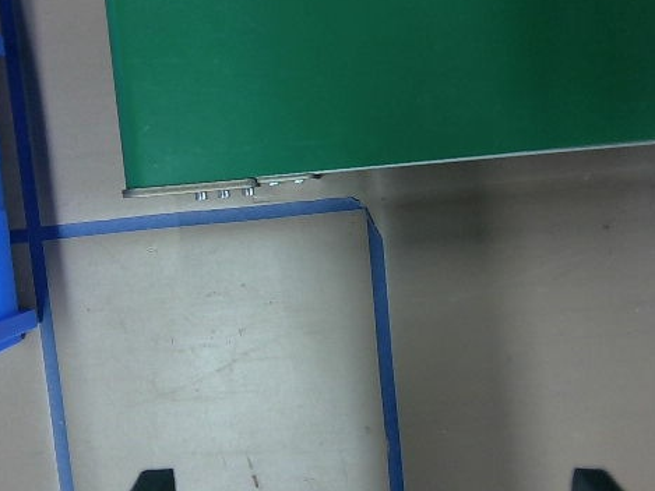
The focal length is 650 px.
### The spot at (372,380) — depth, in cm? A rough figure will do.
46 centimeters

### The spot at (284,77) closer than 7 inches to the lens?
no

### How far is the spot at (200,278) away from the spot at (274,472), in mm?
150 millimeters

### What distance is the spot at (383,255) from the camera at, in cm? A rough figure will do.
45 centimeters

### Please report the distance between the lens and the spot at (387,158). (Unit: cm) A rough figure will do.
38 centimeters

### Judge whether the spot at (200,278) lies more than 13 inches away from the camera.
yes

